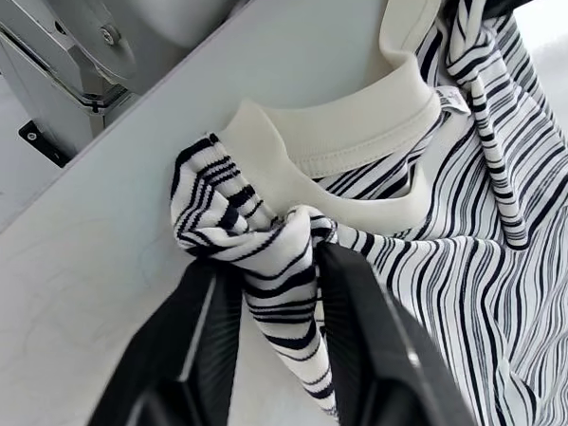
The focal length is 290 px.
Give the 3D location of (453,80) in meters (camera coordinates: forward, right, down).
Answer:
(0.159, 0.091, -0.071)

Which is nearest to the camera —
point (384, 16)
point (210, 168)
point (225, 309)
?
point (225, 309)

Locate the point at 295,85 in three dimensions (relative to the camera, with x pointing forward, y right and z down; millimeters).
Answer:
(120, 5, -51)

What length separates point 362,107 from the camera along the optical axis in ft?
0.402

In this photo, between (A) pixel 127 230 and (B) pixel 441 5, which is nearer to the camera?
(A) pixel 127 230

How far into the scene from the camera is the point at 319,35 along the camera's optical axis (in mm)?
128

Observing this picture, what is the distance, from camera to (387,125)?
125mm

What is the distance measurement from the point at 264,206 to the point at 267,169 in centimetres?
1.5

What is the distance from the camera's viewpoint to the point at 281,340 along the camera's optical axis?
9.1cm

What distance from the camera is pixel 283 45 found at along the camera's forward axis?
12.0cm

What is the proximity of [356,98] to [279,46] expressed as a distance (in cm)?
3.7

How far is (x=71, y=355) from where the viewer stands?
85 millimetres

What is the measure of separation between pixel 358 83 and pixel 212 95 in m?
0.069

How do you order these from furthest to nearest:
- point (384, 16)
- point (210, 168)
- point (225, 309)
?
1. point (384, 16)
2. point (210, 168)
3. point (225, 309)

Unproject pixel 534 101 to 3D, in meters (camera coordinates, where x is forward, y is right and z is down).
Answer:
(0.202, 0.172, -0.076)

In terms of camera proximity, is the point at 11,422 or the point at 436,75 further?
the point at 436,75

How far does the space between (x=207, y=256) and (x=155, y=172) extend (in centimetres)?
3.5

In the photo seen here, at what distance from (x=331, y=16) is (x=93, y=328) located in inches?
5.95

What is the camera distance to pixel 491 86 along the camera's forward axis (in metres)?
0.169

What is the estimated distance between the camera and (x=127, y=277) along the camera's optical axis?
9.1cm

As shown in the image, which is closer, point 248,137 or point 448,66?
point 248,137

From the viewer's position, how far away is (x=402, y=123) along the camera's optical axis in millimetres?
126

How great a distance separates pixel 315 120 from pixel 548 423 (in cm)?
27.8
